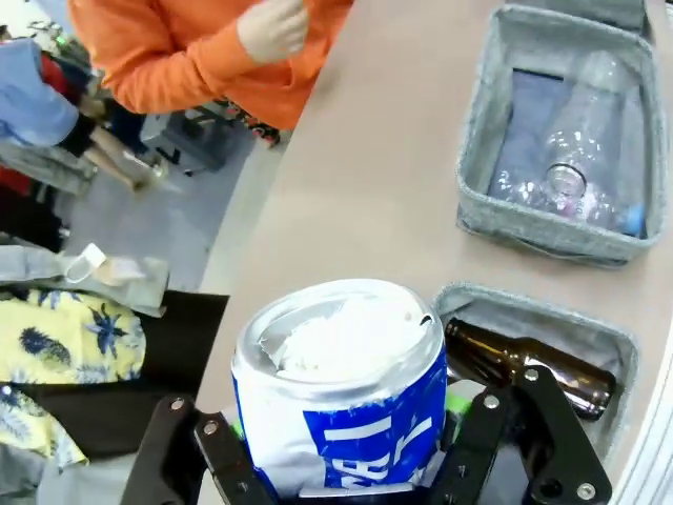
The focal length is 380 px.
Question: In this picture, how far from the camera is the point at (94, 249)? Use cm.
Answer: approximately 57.0 cm

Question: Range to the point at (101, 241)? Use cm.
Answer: approximately 242.2 cm

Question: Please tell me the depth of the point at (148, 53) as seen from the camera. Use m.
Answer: approximately 0.505 m

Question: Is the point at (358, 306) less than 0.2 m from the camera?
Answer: yes

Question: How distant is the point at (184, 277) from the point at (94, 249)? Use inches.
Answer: approximately 54.7 in

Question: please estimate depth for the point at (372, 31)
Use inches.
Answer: approximately 23.1 in

